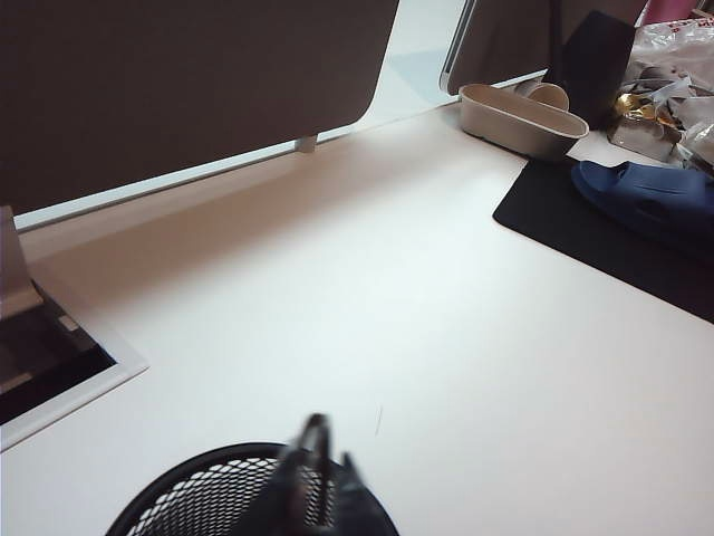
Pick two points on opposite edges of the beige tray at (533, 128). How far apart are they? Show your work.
True size ≈ 16.4 cm
Edges: (461, 103), (573, 143)
Size in the image = √((573 - 461)² + (143 - 103)²) = 119 px
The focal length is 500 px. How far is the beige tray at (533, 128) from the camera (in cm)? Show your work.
Distance = focal length · true size / size in the image = 500 · 16.4 / 119 = 68.9 cm
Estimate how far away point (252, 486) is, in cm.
17.3
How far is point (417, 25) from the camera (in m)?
1.268
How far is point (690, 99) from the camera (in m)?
0.898
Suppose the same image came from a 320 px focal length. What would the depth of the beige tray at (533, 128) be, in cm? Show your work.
Distance = focal length · true size / size in the image = 320 · 16.4 / 119 = 44.1 cm
